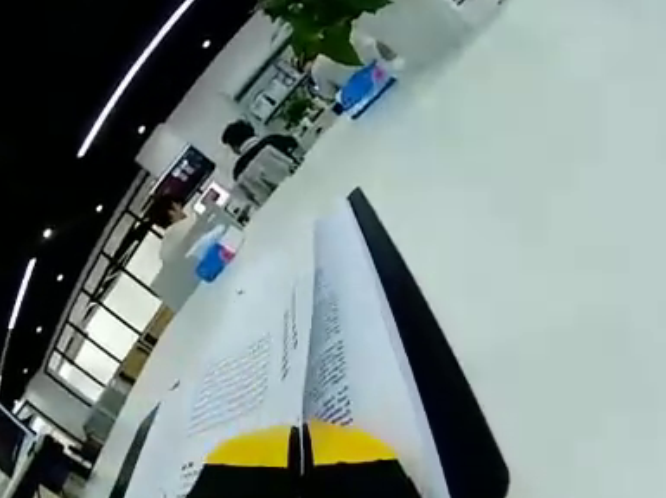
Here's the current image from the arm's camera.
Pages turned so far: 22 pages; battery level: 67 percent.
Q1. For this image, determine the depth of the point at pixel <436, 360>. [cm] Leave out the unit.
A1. 11.8

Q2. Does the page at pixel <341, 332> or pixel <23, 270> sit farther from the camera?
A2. pixel <23, 270>

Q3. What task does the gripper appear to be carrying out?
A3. It appears to be handling an open book, possibly to turn a page or close it.

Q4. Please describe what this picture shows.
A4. The picture shows a tilted view of an open book with printed pages on a white table, with yellow and black gripper tips in the foreground and people seated in an office-like room behind.

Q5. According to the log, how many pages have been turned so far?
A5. 22 pages

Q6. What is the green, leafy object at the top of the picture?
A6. It appears to be a plant.

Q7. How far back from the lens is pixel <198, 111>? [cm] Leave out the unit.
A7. 485.3

